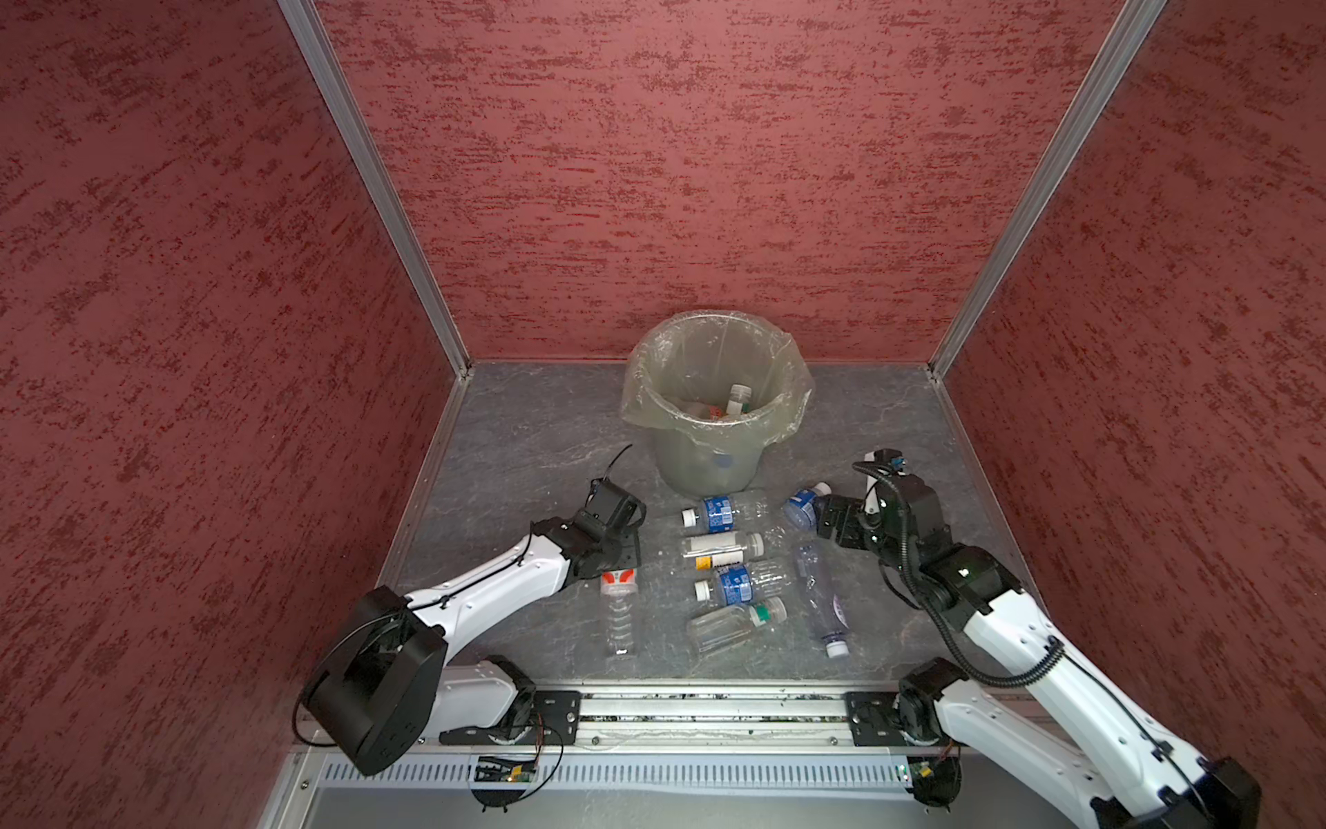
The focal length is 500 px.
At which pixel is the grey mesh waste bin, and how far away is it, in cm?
(713, 390), 102.1 cm
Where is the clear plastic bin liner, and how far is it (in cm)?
(723, 383), 101.0 cm
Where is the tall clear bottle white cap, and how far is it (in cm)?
(827, 594), 88.5 cm
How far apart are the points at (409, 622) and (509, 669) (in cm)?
25.7
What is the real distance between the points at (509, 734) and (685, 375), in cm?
64.8
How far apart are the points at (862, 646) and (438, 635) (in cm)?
67.8
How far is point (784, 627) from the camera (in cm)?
85.0
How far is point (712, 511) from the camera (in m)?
0.92
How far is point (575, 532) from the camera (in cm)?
64.1
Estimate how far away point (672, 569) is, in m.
0.92
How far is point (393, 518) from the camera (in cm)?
100.6
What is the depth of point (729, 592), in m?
0.83
